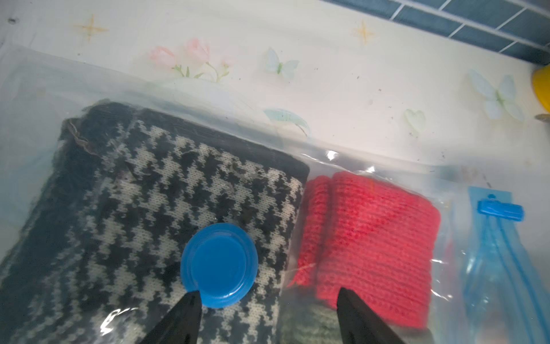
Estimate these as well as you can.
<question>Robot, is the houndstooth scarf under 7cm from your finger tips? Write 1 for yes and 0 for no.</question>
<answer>0</answer>
